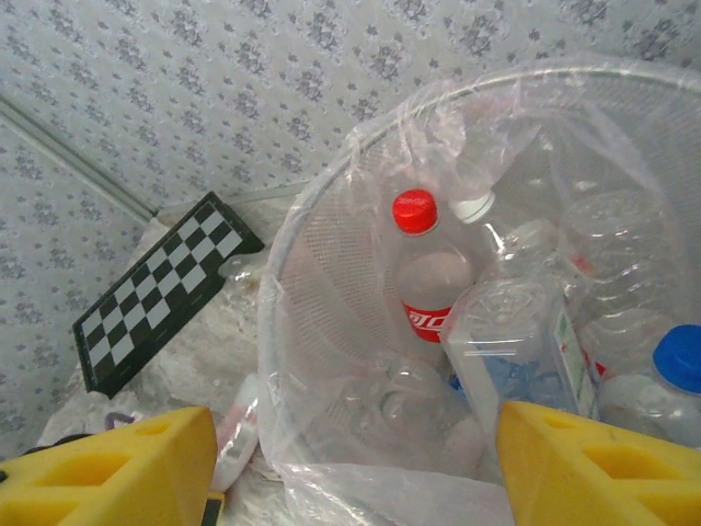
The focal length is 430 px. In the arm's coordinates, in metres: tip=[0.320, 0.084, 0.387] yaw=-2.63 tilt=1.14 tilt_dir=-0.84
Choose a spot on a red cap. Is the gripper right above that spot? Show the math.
Red cap: pixel (414, 210)
Spot straight below the gripper: (468, 494)
Error right in the picture: about -0.010 m
Error up in the picture: about 0.173 m
Picture right, in the arm's axes = (cos(yaw), sin(yaw)) = (cos(-2.63), sin(-2.63)) = (-0.872, -0.490)
Picture up, in the arm's axes = (-sin(yaw), cos(yaw)) = (0.490, -0.872)
Move = error right * picture right + error up * picture up = -0.010 * (-0.872, -0.490) + 0.173 * (0.490, -0.872) = (0.093, -0.146) m
New position = tip + move = (0.320, 0.084) + (0.093, -0.146) = (0.413, -0.062) m
Distance to move = sqrt(0.093^2 + (-0.146)^2) = 0.173 m
Lined up (within 0.02 m)? 0.173 >= 0.02, so no
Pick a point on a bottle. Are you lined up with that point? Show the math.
Bottle: pixel (434, 271)
Spot straight below the gripper: (468, 494)
Error right in the picture: about -0.016 m
Error up in the picture: about 0.162 m
Picture right, in the arm's axes = (cos(yaw), sin(yaw)) = (cos(-2.63), sin(-2.63)) = (-0.872, -0.490)
Picture up, in the arm's axes = (-sin(yaw), cos(yaw)) = (0.490, -0.872)
Move = error right * picture right + error up * picture up = -0.016 * (-0.872, -0.490) + 0.162 * (0.490, -0.872) = (0.093, -0.133) m
New position = tip + move = (0.320, 0.084) + (0.093, -0.133) = (0.413, -0.049) m
Distance to move = sqrt(0.093^2 + (-0.133)^2) = 0.162 m
Lined up (within 0.02 m)? 0.162 >= 0.02, so no
